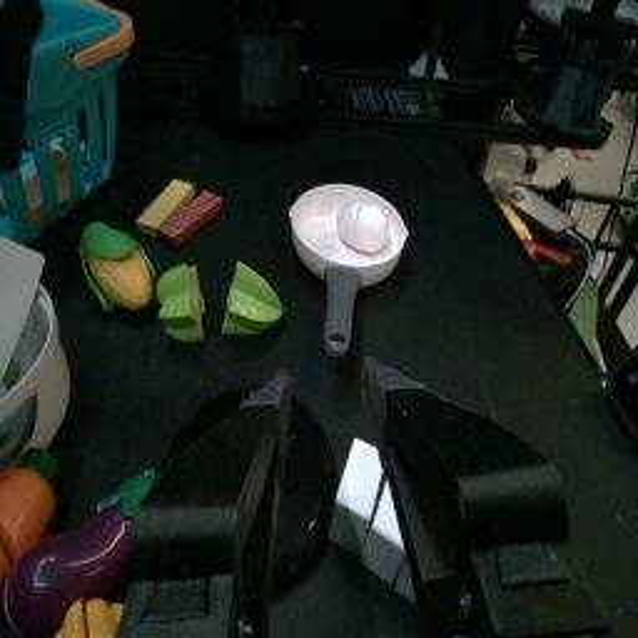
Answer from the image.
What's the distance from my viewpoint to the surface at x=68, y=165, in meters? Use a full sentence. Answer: From where the picture was taken, the surface at x=68, y=165 is about 0.383 meters away.
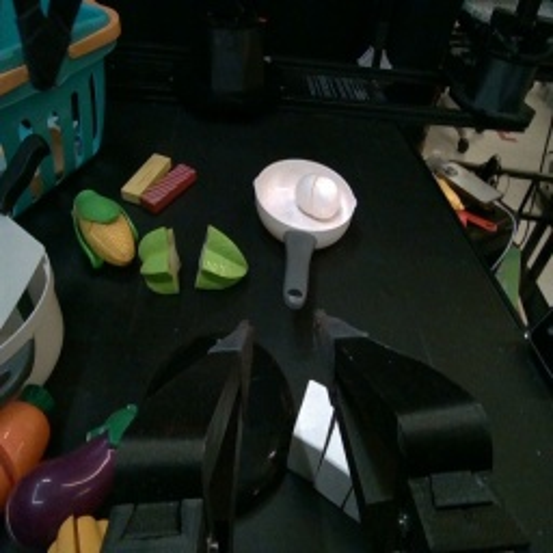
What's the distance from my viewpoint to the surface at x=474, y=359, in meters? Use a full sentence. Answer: From where the picture was taken, the surface at x=474, y=359 is about 0.317 meters away.
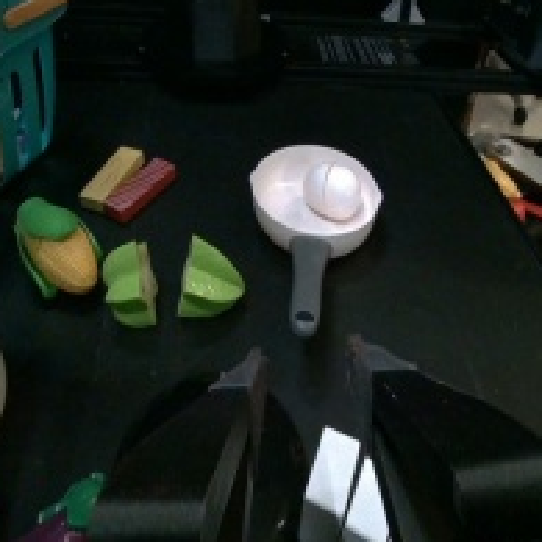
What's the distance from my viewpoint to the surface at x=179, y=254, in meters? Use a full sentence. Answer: From where the picture was taken, the surface at x=179, y=254 is about 0.388 meters away.
